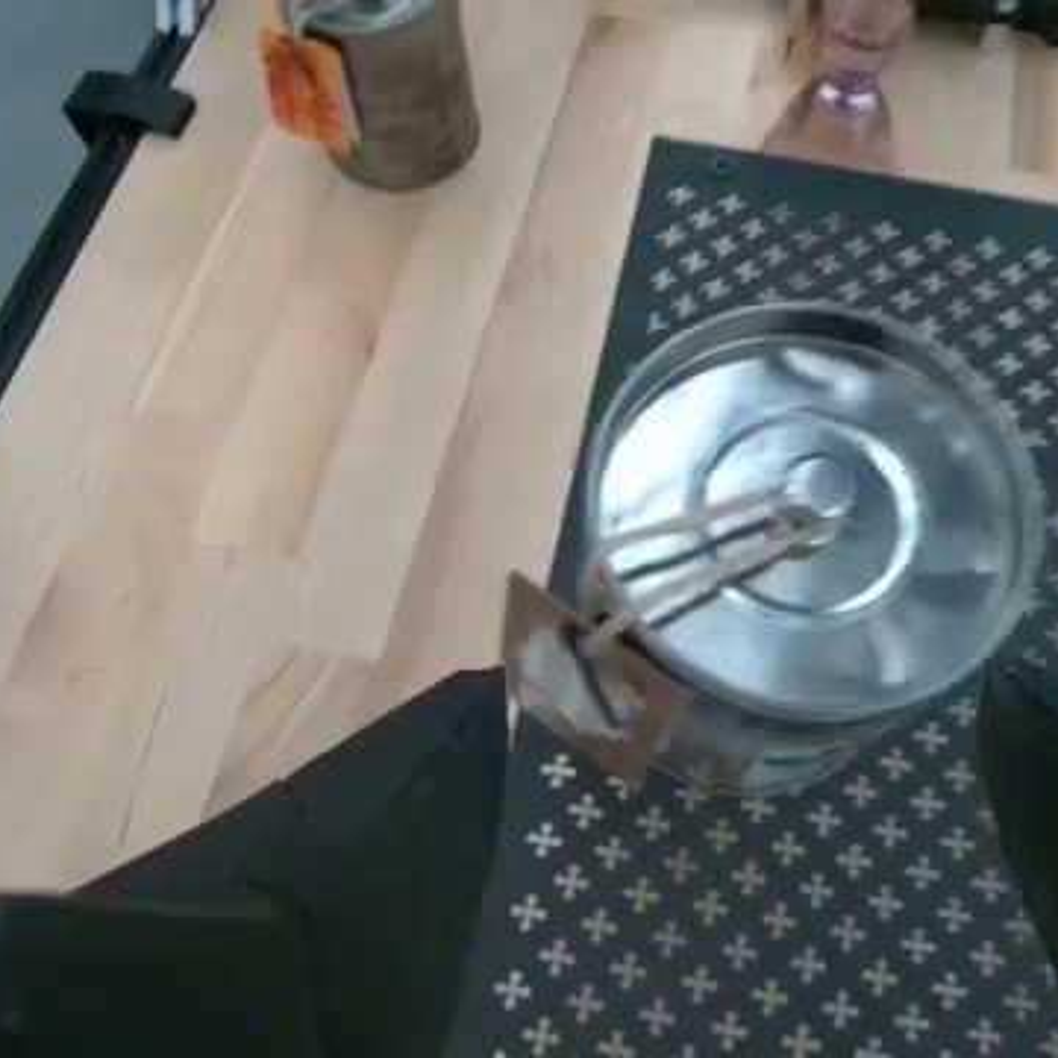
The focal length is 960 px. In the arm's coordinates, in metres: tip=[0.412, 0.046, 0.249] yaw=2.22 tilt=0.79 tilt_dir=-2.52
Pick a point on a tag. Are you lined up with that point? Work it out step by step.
Tag: at (577, 683)
Going straight down, the gripper lands at: (689, 836)
Offset right in the image ≈ -0.023 m
Offset up in the image ≈ 0.018 m
Image right, in the arm's axes = (cos(yaw), sin(yaw)) = (cos(2.22), sin(2.22)) = (-0.605, 0.797)
Image up, in the arm's axes = (-sin(yaw), cos(yaw)) = (-0.797, -0.605)
Move = offset right * image right + offset up * image up = -0.023 * (-0.605, 0.797) + 0.018 * (-0.797, -0.605) = (0.000, -0.029) m
New position = tip + move = (0.412, 0.046) + (0.000, -0.029) = (0.412, 0.017) m
Distance to move = sqrt(0.000^2 + (-0.029)^2) = 0.029 m
Lined up (within 0.02 m)? 0.029 >= 0.02, so no
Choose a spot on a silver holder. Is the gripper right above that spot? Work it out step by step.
Silver holder: at (818, 559)
Going straight down, the gripper lands at: (689, 836)
Offset right in the image ≈ 0.016 m
Offset up in the image ≈ 0.033 m
Image right, in the arm's axes = (cos(yaw), sin(yaw)) = (cos(2.22), sin(2.22)) = (-0.605, 0.797)
Image up, in the arm's axes = (-sin(yaw), cos(yaw)) = (-0.797, -0.605)
Move = offset right * image right + offset up * image up = 0.016 * (-0.605, 0.797) + 0.033 * (-0.797, -0.605) = (-0.036, -0.007) m
New position = tip + move = (0.412, 0.046) + (-0.036, -0.007) = (0.376, 0.039) m
Distance to move = sqrt((-0.036)^2 + (-0.007)^2) = 0.037 m
Lined up (within 0.02 m)? 0.037 >= 0.02, so no
